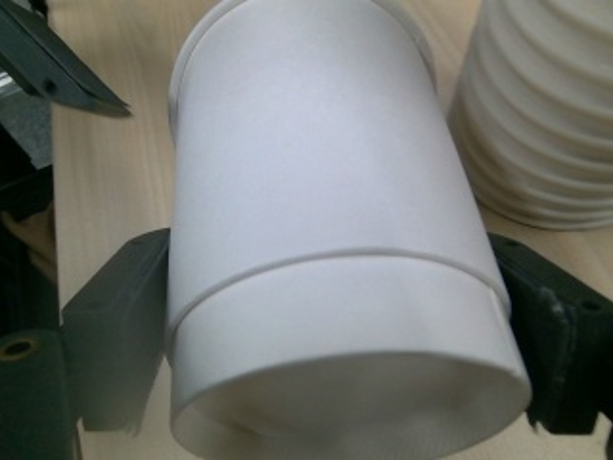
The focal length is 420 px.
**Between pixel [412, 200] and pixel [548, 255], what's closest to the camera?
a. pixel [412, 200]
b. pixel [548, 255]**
a

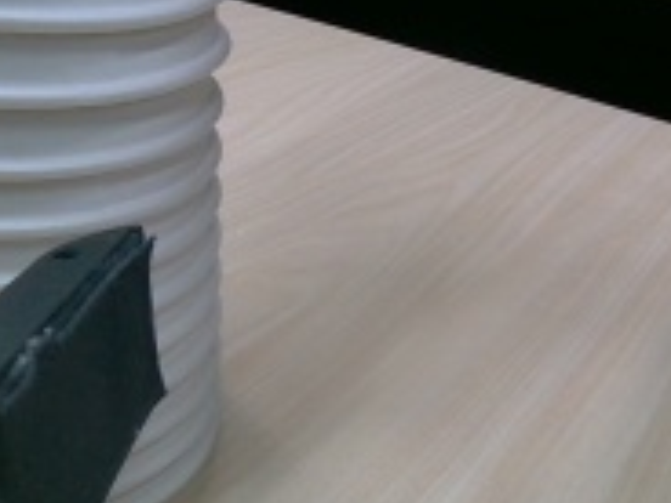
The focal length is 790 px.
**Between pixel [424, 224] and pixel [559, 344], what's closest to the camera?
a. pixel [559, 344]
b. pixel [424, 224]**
a

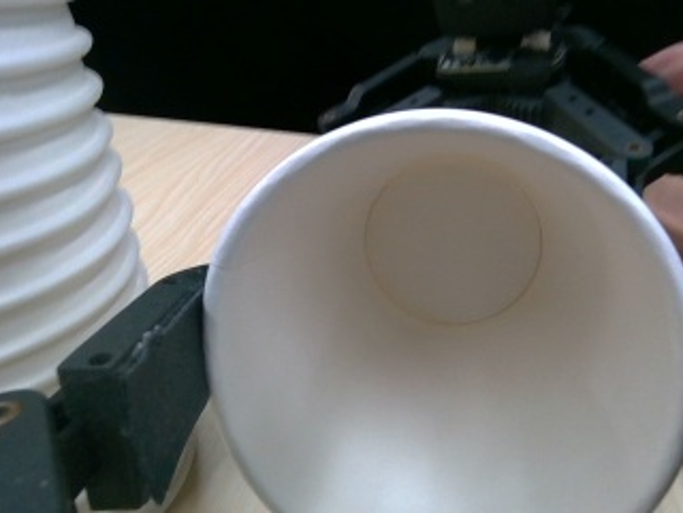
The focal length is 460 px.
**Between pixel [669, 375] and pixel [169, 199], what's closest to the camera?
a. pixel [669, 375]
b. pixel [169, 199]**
a

